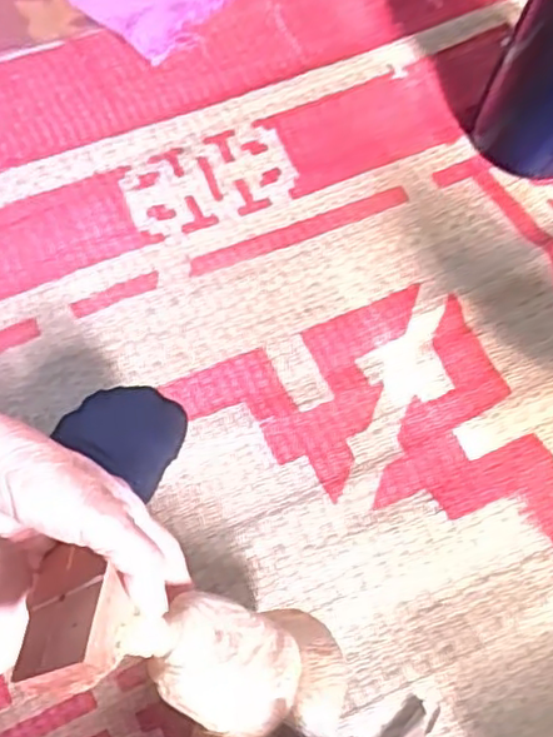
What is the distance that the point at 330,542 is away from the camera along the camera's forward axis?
55.0cm

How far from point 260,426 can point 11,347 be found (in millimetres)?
196

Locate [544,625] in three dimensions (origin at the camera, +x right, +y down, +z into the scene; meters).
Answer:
(0.180, 0.174, 0.537)

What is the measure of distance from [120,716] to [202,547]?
4.97 inches

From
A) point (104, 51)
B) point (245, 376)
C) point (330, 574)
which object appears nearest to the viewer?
point (330, 574)

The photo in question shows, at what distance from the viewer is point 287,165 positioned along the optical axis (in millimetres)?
711

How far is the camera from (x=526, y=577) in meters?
0.56

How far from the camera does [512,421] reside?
62.0cm

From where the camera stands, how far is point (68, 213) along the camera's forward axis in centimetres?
66.3

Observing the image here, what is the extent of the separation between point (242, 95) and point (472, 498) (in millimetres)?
401

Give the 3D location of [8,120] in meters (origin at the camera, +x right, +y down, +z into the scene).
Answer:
(-0.226, -0.199, 0.706)

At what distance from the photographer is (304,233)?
68.8 centimetres

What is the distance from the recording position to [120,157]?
0.70 metres

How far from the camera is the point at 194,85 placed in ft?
2.47

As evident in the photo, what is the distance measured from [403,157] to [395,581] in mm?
374

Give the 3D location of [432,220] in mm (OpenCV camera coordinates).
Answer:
(123, -111, 716)

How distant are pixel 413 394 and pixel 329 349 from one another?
7.1 cm

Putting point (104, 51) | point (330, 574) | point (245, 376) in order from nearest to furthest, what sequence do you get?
point (330, 574), point (245, 376), point (104, 51)

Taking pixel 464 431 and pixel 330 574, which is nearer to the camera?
pixel 330 574

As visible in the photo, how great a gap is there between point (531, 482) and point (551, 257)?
19.8cm

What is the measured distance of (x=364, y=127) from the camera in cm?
75.2

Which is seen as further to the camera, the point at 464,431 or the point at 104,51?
the point at 104,51
